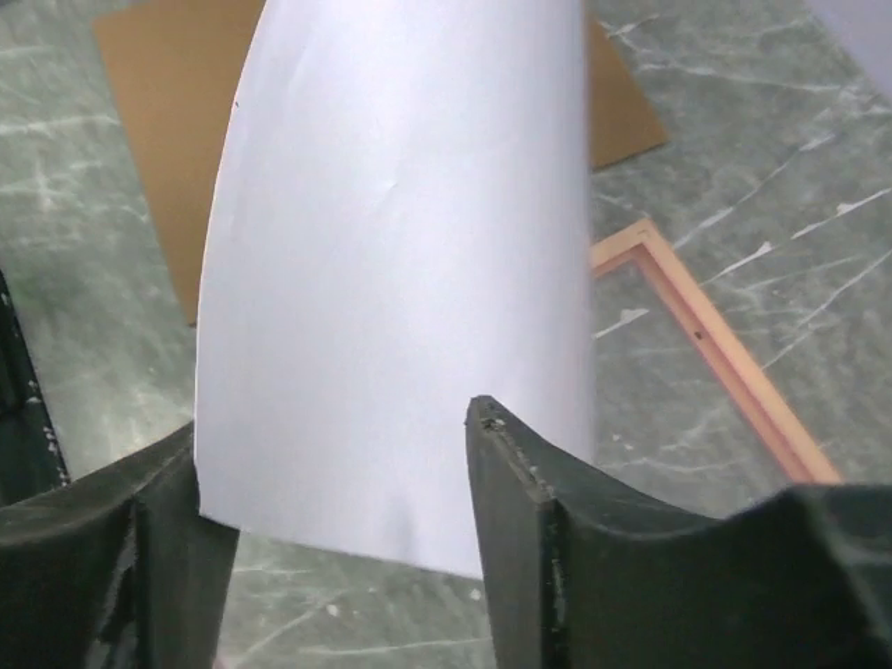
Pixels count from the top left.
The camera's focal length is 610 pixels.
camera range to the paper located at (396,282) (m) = 0.158
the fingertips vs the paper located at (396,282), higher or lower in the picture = lower
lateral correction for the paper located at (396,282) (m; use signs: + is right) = 0.009
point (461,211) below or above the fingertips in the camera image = above
